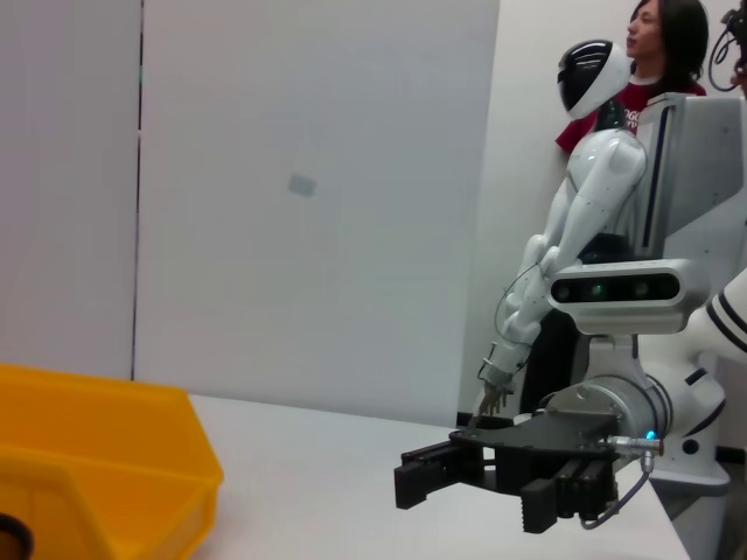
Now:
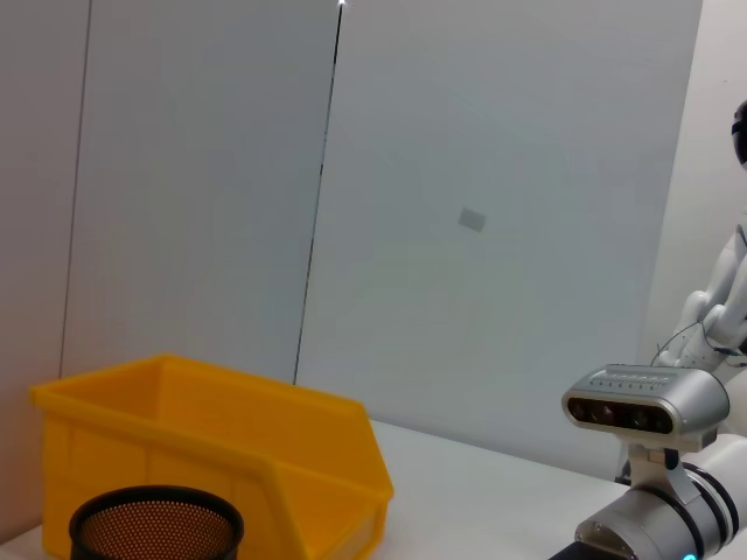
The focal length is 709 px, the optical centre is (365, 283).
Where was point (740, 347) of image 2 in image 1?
hidden
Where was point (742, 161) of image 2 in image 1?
[568, 108]
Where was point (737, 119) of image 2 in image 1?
[561, 68]
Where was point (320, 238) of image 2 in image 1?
[144, 214]
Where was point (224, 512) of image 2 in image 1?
[15, 530]
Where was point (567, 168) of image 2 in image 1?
[389, 128]
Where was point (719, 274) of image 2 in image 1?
[554, 217]
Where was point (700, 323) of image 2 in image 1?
[538, 265]
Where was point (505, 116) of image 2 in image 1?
[324, 77]
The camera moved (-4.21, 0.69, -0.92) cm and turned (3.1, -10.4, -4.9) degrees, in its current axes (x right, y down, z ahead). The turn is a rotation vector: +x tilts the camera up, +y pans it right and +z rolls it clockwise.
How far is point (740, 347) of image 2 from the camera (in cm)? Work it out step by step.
Match in image 1: hidden, so can't triangulate
Estimated depth ≈ 181.6 cm
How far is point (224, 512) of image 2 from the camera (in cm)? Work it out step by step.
Match in image 1: (15, 530)
Lens distortion: small
Corrected for the turn = (15, 530) rotated by (-3.1, 10.4, 4.9) degrees = (139, 530)
Parallax in x = 139 − 224 = -85 px
Pixels from centre = 139 − 365 = -226 px
Depth = (focal length × move right − pixels from centre × move ahead) ÷ parallax = (709 × (-4.21) − (-226) × (-0.92)) ÷ (-85) = (-2984.89 − 207.92) ÷ (-85) = -3192.81 ÷ (-85) = 37.6 cm
